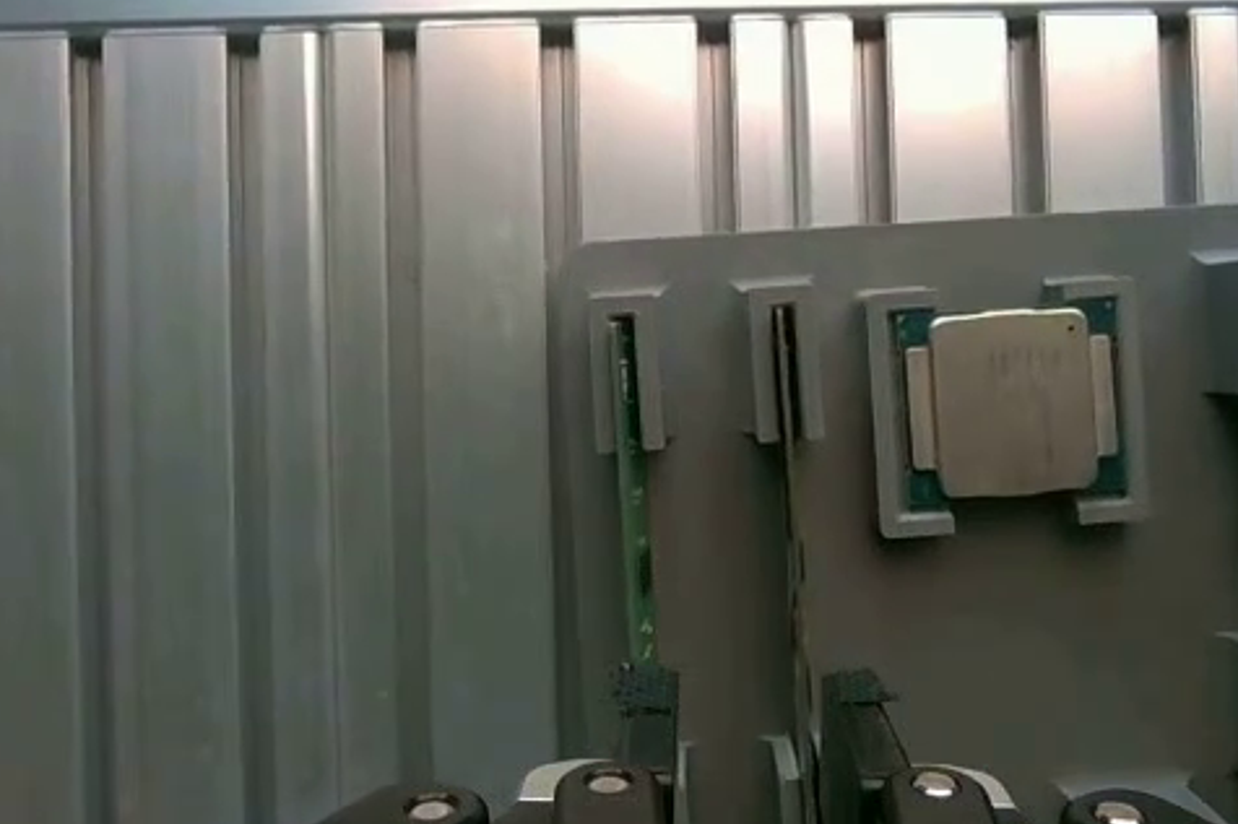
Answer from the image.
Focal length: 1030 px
how wide would u say the square silver processor chip is
Reply in plain English.

38 millimeters

Could you estimate how far the square silver processor chip is from the camera? Reply in plain English.

Its depth is about 239 millimeters.

